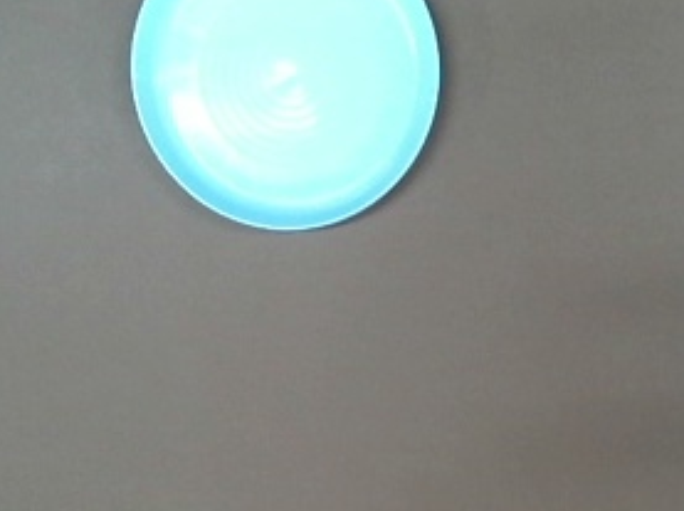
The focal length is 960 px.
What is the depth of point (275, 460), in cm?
64.0
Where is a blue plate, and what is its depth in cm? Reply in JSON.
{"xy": [285, 77], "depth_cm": 58.1}
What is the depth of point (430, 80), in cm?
57.2
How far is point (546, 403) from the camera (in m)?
0.63
